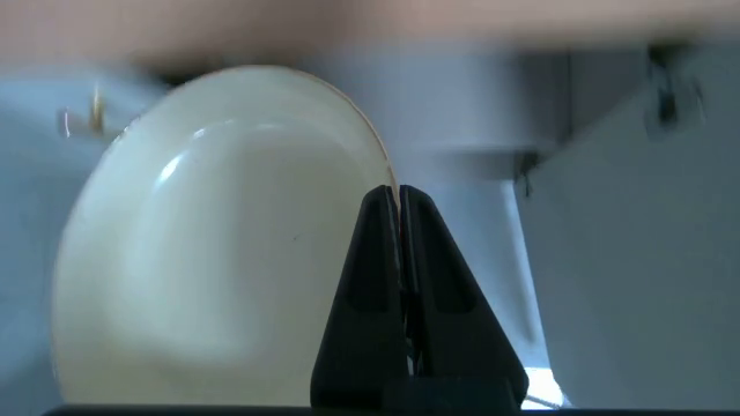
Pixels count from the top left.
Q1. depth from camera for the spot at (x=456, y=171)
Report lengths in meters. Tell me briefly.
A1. The spot at (x=456, y=171) sits 0.746 meters from the camera.

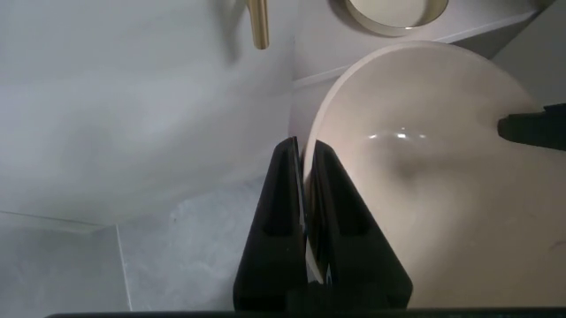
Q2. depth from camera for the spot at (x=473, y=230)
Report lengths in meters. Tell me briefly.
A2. The spot at (x=473, y=230) sits 0.157 meters from the camera.

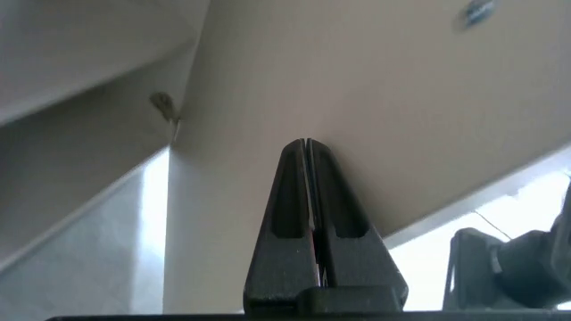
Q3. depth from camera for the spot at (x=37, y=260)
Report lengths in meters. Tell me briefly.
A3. The spot at (x=37, y=260) sits 0.507 meters from the camera.

